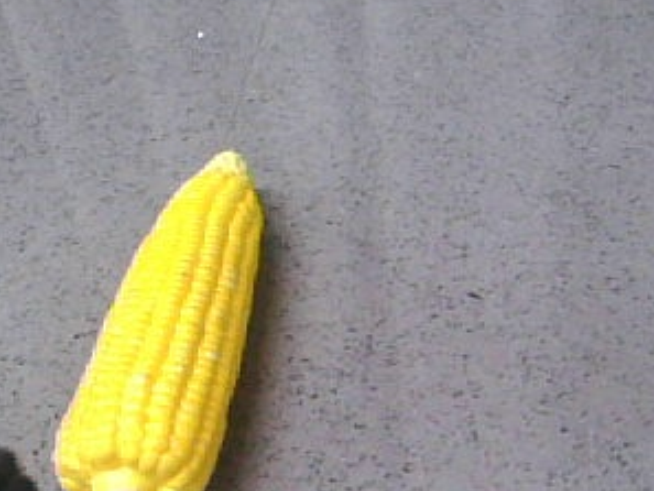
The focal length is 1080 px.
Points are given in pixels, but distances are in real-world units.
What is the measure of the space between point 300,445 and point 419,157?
17.6 cm

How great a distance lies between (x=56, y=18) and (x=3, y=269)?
237 mm

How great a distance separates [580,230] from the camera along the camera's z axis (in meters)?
0.45

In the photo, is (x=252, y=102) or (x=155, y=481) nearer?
(x=155, y=481)

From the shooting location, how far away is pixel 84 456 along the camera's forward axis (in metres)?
0.33

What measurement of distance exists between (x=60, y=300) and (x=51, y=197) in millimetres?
76

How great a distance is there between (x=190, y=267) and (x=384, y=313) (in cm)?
8.3

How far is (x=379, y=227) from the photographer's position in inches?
18.23

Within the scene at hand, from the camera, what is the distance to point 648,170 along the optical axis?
47.5 cm

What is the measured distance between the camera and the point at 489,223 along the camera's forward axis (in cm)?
45.8

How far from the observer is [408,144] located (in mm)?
510

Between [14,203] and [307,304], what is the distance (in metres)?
0.16

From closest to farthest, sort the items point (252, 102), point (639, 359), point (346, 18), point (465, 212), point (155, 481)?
point (155, 481) → point (639, 359) → point (465, 212) → point (252, 102) → point (346, 18)

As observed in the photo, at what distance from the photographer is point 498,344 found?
400 millimetres

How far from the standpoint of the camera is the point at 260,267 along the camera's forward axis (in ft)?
1.48

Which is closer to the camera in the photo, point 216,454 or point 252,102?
point 216,454

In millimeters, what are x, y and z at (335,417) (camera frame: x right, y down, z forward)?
(3, 60, 382)

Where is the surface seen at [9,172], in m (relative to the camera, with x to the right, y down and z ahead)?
(-0.151, -0.035, 0.525)

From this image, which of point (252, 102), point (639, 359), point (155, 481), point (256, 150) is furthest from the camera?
point (252, 102)

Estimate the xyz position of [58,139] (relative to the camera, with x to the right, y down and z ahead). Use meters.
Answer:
(-0.133, -0.053, 0.544)

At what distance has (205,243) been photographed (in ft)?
1.30

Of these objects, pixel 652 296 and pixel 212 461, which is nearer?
pixel 212 461

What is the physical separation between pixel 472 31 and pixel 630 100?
10.7cm
